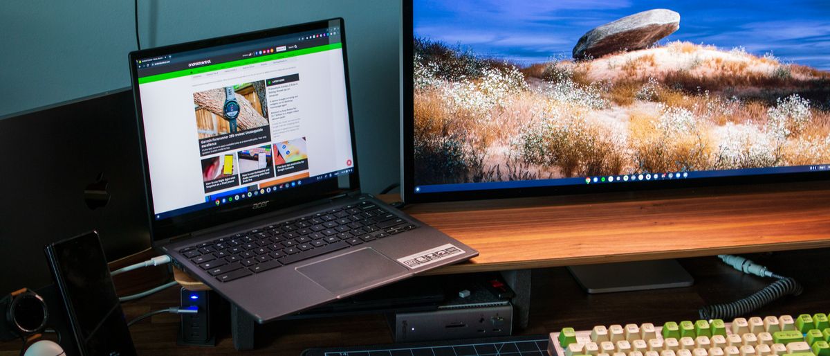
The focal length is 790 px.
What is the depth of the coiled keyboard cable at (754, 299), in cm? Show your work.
Edge pixels: (699, 315), (801, 287)
Physical size ≈ 17.6 cm
Size in the image = sqrt((801 - 699)^2 + (315 - 287)^2) = 106 px
Depth = focal length * physical size / size in the image = 790 * 17.6 / 106 = 131.2 cm
